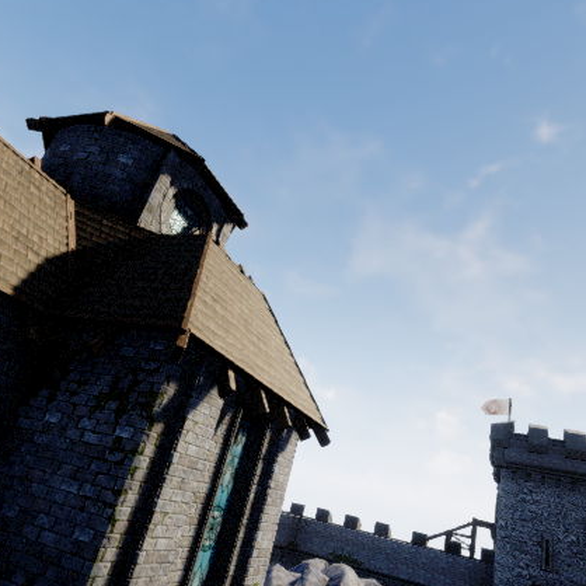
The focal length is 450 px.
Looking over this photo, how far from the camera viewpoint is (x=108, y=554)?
662cm

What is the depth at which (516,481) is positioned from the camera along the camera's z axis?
31.5m

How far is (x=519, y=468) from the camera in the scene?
104ft

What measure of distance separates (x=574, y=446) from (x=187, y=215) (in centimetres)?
3182

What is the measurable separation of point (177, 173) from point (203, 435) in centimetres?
798

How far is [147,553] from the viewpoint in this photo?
7.04 metres

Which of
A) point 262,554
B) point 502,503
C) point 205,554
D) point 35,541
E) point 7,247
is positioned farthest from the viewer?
point 502,503

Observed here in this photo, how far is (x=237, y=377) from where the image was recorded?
31.1 ft

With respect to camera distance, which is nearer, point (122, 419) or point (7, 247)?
point (122, 419)

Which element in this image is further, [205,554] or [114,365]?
[205,554]

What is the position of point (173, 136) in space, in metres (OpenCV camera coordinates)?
(-3.88, -5.14, 15.79)

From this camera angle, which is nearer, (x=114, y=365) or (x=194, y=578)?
(x=114, y=365)

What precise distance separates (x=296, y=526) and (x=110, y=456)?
36943 millimetres

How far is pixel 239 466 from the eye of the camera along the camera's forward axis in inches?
393

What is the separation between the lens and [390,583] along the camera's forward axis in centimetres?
3455

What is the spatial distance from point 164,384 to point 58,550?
2728 millimetres

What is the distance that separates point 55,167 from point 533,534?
3538 centimetres

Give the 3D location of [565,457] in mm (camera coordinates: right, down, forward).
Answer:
(20134, 12196, 30464)

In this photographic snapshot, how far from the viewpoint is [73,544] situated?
670 centimetres

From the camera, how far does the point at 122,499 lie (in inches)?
270

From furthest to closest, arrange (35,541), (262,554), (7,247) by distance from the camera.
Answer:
(262,554) > (7,247) > (35,541)

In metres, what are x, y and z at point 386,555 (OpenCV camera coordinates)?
(7.78, 21.78, 35.22)

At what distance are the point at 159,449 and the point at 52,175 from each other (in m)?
8.34
